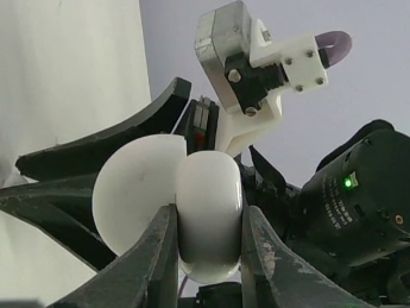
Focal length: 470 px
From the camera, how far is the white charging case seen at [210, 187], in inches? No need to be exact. The depth of the white charging case seen at [210, 187] is 5 in.
